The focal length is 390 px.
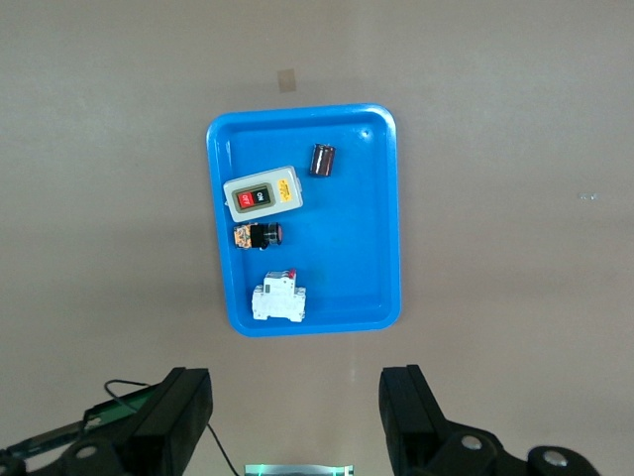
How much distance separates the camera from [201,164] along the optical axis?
1.853ft

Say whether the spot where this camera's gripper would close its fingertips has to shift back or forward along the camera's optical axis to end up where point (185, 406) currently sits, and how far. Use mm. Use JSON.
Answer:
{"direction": "back", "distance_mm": 30}

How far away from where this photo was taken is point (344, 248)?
23.20 inches

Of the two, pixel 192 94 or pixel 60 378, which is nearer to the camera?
pixel 192 94

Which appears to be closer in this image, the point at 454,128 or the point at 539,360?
the point at 454,128

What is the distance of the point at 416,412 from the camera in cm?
12.2

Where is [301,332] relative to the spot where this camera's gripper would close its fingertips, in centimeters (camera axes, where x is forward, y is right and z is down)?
(42.5, -1.8, 7.6)

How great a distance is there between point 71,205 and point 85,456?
586 mm

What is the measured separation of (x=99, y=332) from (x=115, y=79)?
1.294 feet

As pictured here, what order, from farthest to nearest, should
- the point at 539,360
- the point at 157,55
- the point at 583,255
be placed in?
the point at 539,360
the point at 583,255
the point at 157,55

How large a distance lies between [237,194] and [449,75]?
13.33 inches

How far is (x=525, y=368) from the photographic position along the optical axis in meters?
0.632

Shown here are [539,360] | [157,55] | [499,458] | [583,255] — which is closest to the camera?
[499,458]

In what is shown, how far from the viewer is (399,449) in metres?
0.113

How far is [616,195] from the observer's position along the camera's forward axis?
569 millimetres

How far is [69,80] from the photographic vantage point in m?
0.540

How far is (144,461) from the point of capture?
0.118 meters

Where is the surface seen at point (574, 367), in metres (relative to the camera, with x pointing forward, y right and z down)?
(0.630, 0.421, 0.207)

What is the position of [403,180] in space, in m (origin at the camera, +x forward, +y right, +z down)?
(0.567, 0.123, -0.091)

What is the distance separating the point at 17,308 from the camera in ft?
2.022

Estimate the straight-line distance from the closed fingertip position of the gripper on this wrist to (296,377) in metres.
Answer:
0.503

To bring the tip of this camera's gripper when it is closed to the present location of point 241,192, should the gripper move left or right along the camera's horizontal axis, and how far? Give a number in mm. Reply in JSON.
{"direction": "left", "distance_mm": 96}

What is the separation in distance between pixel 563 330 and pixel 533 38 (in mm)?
445

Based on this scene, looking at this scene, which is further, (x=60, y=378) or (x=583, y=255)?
(x=60, y=378)

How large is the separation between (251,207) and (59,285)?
35.1 centimetres

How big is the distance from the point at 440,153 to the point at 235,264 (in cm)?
34.4

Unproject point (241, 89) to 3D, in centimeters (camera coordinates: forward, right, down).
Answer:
(54.1, -11.2, -21.6)
